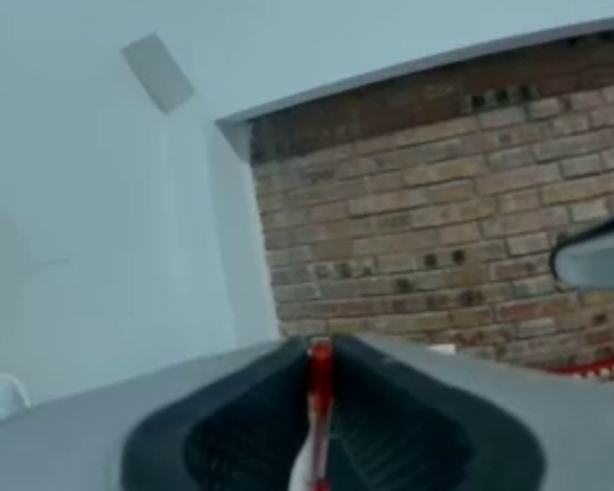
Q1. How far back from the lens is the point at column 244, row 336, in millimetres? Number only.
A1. 870

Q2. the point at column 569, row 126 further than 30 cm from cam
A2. yep

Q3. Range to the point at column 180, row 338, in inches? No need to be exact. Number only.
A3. 33

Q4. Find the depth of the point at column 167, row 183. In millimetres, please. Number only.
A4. 838

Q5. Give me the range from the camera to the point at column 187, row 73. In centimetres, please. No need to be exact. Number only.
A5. 75

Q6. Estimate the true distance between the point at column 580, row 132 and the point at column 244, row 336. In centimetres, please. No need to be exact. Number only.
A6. 100

